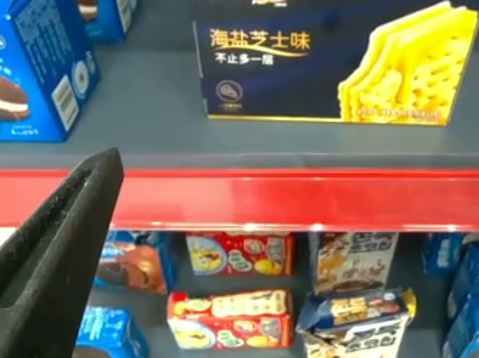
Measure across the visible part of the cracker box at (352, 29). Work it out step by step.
Actual span ≈ 15.5 cm
Endpoints: (193, 23), (477, 34)
Apparent span = √((477 - 193)² + (34 - 23)²) = 284 px
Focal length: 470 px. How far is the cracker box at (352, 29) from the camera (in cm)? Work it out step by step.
Depth = focal length × actual span / apparent span = 470 × 15.5 / 284 = 25.7 cm
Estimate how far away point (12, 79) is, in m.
0.273
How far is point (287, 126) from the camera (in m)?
0.304
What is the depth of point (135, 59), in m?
0.373
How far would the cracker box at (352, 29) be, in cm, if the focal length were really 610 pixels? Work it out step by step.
Depth = focal length × actual span / apparent span = 610 × 15.5 / 284 = 33.3 cm
